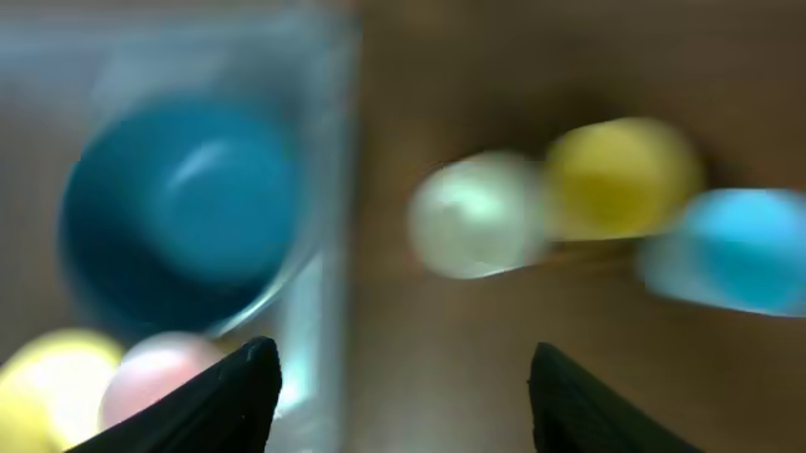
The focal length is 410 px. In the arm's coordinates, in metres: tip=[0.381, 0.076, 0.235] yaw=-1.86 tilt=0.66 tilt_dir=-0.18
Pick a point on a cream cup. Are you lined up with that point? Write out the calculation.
Cream cup: at (477, 214)
Where the gripper would land if lowered vertically: (427, 336)
Offset right in the picture ≈ 0.036 m
Offset up in the picture ≈ 0.082 m
Picture right, in the arm's axes = (cos(yaw), sin(yaw)) = (cos(-1.86), sin(-1.86)) = (-0.285, -0.958)
Picture up, in the arm's axes = (-sin(yaw), cos(yaw)) = (0.958, -0.285)
Move = offset right × picture right + offset up × picture up = 0.036 × (-0.285, -0.958) + 0.082 × (0.958, -0.285) = (0.068, -0.058) m
Target = tip + move = (0.381, 0.076) + (0.068, -0.058) = (0.449, 0.018) m
Distance to move = √(0.068² + (-0.058)²) = 0.089 m
Lined up (within 0.02 m)? 0.089 ≥ 0.02, so no
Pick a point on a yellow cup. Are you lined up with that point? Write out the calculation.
Yellow cup: at (624, 178)
Where the gripper would land if lowered vertically: (427, 336)
Offset right in the picture ≈ 0.133 m
Offset up in the picture ≈ 0.104 m
Picture right, in the arm's axes = (cos(yaw), sin(yaw)) = (cos(-1.86), sin(-1.86)) = (-0.285, -0.958)
Picture up, in the arm's axes = (-sin(yaw), cos(yaw)) = (0.958, -0.285)
Move = offset right × picture right + offset up × picture up = 0.133 × (-0.285, -0.958) + 0.104 × (0.958, -0.285) = (0.062, -0.157) m
Target = tip + move = (0.381, 0.076) + (0.062, -0.157) = (0.443, -0.081) m
Distance to move = √(0.062² + (-0.157)²) = 0.169 m
Lined up (within 0.02 m)? 0.169 ≥ 0.02, so no
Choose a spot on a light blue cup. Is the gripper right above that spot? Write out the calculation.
Light blue cup: at (743, 246)
Where the gripper would land if lowered vertically: (427, 336)
Offset right in the picture ≈ 0.200 m
Offset up in the picture ≈ 0.058 m
Picture right, in the arm's axes = (cos(yaw), sin(yaw)) = (cos(-1.86), sin(-1.86)) = (-0.285, -0.958)
Picture up, in the arm's axes = (-sin(yaw), cos(yaw)) = (0.958, -0.285)
Move = offset right × picture right + offset up × picture up = 0.200 × (-0.285, -0.958) + 0.058 × (0.958, -0.285) = (-0.001, -0.208) m
Target = tip + move = (0.381, 0.076) + (-0.001, -0.208) = (0.380, -0.132) m
Distance to move = √((-0.001)² + (-0.208)²) = 0.208 m
Lined up (within 0.02 m)? 0.208 ≥ 0.02, so no
